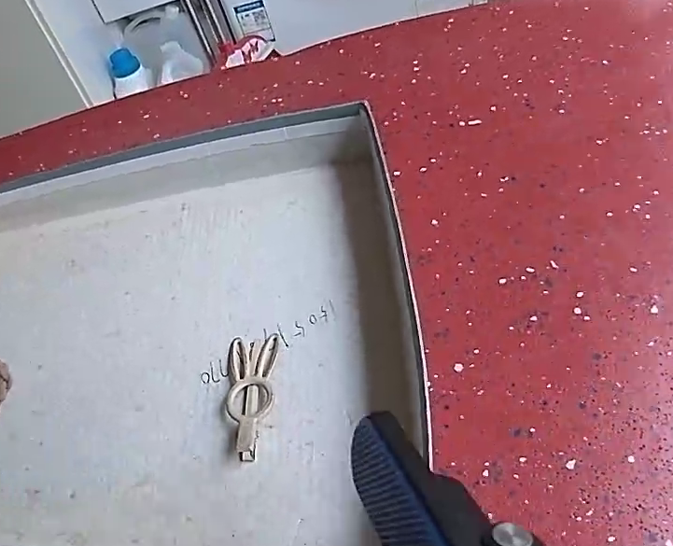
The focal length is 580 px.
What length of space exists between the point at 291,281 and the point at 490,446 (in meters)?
0.113

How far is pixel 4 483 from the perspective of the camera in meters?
0.208

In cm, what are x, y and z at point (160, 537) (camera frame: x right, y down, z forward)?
(-6.0, 9.9, 19.0)

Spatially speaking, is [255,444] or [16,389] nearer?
[255,444]

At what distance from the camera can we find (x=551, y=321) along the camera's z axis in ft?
0.745

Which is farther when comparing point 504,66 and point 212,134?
point 504,66

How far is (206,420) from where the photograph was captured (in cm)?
21.8

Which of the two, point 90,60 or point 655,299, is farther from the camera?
point 90,60

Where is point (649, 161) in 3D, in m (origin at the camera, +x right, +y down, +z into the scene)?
(0.171, -0.056, 0.269)

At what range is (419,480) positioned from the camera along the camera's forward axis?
94 millimetres

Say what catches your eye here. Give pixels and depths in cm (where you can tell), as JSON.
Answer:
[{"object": "shallow white tray", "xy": [400, 288]}, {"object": "cream rabbit-shaped hair clip", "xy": [248, 396], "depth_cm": 21.8}]

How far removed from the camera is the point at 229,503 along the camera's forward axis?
0.196 metres

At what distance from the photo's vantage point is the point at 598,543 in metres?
0.170

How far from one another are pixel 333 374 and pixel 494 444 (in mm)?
69

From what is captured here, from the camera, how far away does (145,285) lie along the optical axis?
10.56 inches

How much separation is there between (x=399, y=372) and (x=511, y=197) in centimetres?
10.8

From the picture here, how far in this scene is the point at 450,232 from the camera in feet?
0.864

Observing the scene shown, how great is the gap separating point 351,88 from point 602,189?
16.5 centimetres
